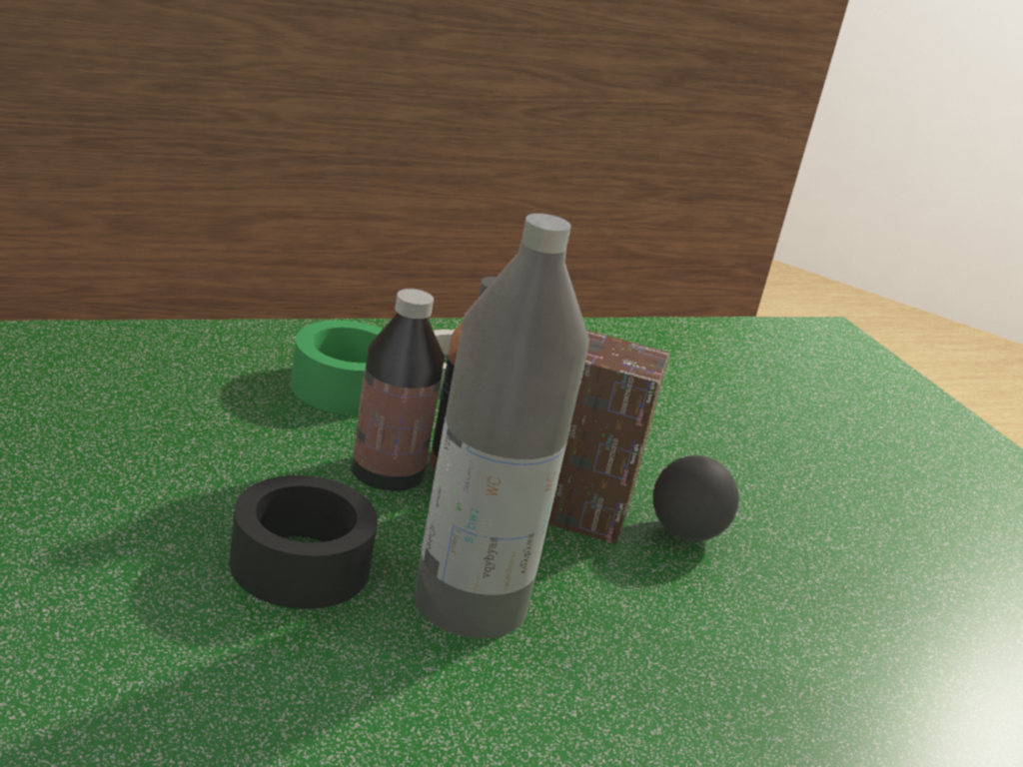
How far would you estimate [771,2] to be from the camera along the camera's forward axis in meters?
1.600

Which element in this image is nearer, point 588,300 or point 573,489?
point 573,489

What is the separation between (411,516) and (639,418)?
0.209 m

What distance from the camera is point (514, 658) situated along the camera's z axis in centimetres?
90.5

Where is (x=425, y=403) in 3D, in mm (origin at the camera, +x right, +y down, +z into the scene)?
(-72, 17, 1045)

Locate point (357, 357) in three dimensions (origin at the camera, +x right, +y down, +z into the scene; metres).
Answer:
(-0.155, -0.027, 1.251)

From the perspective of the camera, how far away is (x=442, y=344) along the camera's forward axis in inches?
52.12

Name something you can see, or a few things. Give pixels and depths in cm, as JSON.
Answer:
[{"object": "ball", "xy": [695, 498], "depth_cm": 104.5}]

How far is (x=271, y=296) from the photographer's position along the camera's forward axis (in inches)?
60.26

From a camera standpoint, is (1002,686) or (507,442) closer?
(507,442)

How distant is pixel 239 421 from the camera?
3.710ft

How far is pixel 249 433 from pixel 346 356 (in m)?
0.168

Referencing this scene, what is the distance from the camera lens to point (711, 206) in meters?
1.720

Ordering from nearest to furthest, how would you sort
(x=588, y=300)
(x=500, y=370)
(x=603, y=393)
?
(x=500, y=370)
(x=603, y=393)
(x=588, y=300)

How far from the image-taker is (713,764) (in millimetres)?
844

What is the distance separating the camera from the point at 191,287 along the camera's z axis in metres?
1.485

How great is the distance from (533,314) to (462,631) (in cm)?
25.4

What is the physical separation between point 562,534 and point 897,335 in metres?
3.133
